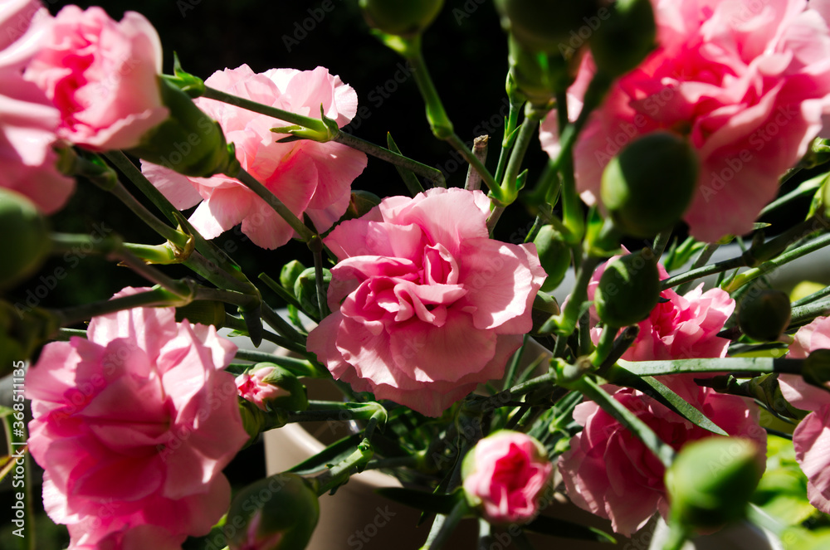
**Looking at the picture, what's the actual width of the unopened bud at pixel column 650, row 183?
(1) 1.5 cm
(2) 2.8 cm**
(1) 1.5 cm

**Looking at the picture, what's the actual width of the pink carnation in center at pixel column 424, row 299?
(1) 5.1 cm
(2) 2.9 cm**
(1) 5.1 cm

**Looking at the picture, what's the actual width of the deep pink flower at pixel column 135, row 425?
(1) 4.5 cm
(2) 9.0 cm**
(1) 4.5 cm

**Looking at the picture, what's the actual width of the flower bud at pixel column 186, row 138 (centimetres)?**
1.3 cm.

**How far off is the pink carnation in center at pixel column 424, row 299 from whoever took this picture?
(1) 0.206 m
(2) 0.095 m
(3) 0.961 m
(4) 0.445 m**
(1) 0.206 m

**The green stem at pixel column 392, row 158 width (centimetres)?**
0.3 cm.

